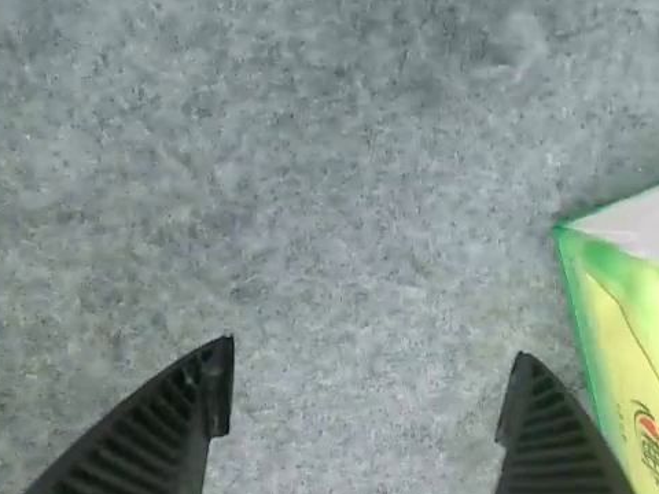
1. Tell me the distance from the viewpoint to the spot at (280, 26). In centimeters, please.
20.0
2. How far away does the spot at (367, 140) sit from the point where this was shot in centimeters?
21.2
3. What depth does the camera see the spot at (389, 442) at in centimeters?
24.0
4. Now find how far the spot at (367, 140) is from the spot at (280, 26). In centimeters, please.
4.6
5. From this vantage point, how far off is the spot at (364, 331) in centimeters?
22.8
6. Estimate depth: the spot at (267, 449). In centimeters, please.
23.2
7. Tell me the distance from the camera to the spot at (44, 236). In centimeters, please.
20.2
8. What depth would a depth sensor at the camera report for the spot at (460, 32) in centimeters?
20.9
